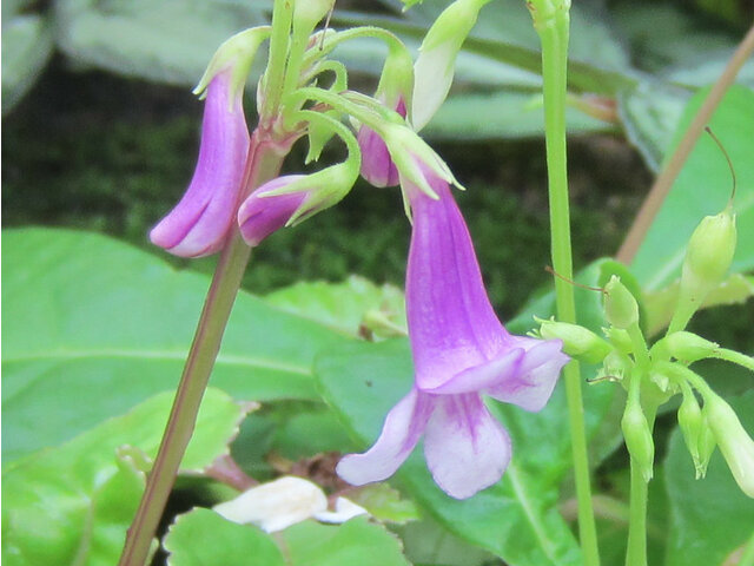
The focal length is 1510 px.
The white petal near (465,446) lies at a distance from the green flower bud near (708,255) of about 31 mm.
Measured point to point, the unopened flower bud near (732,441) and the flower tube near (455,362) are 27 mm apart.
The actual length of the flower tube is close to 30 mm.
